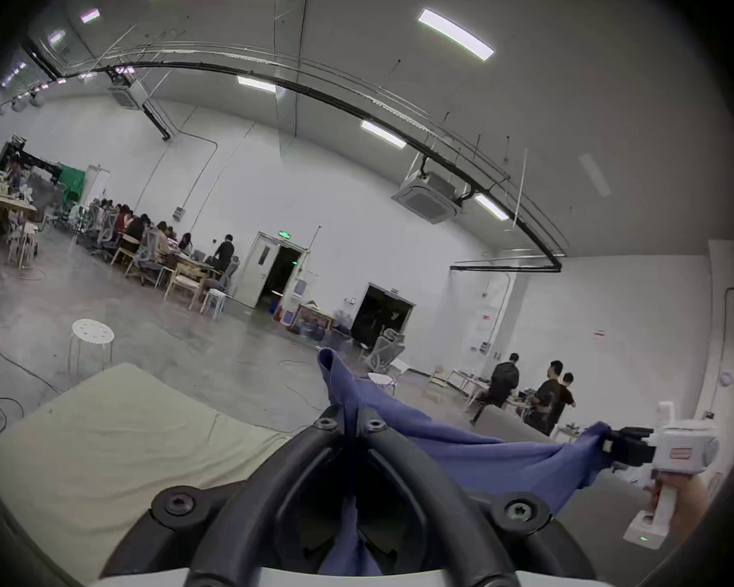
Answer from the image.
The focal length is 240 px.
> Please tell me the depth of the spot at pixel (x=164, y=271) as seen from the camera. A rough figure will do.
3.7 metres
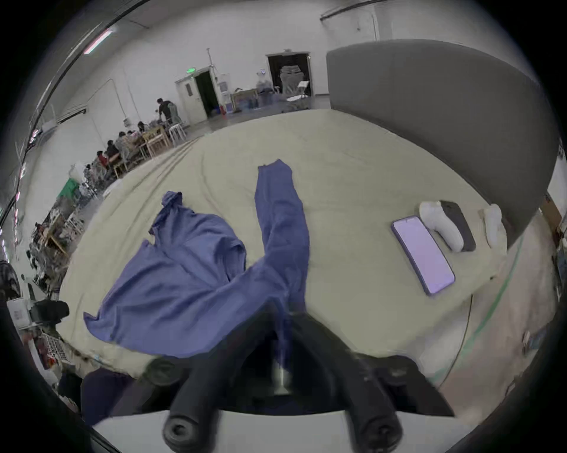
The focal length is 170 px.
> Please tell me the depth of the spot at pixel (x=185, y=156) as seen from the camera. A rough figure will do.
0.8 metres
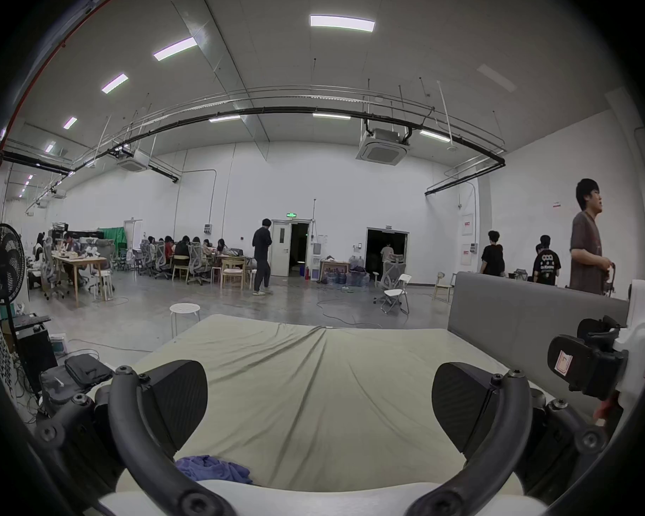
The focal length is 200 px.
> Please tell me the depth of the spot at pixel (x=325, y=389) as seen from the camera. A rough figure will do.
0.7 metres
